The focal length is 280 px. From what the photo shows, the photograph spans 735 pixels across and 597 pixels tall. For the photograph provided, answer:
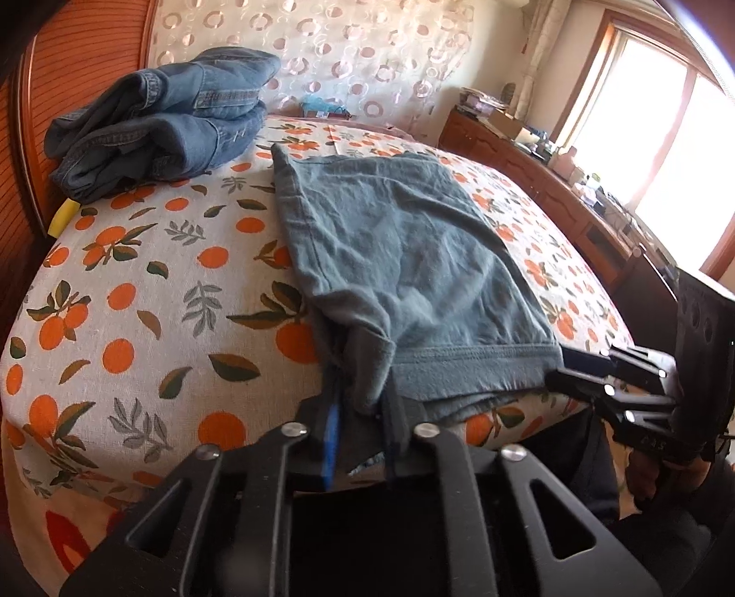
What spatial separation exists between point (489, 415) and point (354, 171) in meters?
0.239

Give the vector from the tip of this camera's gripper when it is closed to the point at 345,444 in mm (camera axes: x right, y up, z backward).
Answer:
(-6, -22, 22)

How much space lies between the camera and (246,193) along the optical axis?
21.6cm

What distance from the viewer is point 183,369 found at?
116 mm

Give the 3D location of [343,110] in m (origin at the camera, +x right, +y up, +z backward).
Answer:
(-0.119, 1.384, -1.637)

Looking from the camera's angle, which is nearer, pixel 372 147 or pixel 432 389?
pixel 432 389

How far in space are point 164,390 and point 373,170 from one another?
0.846ft

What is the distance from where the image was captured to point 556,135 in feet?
4.702

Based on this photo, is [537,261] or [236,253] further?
[537,261]

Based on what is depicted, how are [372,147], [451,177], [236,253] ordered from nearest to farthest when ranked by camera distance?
[236,253], [451,177], [372,147]

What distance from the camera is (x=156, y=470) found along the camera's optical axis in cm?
8.3

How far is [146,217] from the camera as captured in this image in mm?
169

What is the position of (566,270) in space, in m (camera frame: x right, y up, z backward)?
(0.291, 0.054, -0.321)

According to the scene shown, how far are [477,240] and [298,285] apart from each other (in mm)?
160

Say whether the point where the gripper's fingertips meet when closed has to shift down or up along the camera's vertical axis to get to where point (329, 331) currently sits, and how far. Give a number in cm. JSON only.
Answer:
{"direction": "up", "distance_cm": 2.3}

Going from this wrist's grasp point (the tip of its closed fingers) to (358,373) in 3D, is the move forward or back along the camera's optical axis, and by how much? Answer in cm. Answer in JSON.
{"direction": "back", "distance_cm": 2.0}

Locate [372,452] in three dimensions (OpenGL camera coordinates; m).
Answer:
(0.005, -0.061, -0.109)

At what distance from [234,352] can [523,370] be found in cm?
17.1

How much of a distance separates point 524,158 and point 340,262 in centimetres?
183.9

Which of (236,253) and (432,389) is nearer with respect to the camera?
(432,389)

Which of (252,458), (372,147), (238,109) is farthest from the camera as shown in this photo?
(372,147)

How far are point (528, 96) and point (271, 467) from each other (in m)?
2.595

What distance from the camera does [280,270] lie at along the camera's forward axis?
6.80 inches

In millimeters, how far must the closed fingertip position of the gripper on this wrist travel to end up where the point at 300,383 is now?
29

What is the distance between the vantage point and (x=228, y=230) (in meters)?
0.183

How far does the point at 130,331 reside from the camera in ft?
0.382

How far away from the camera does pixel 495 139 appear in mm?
1554
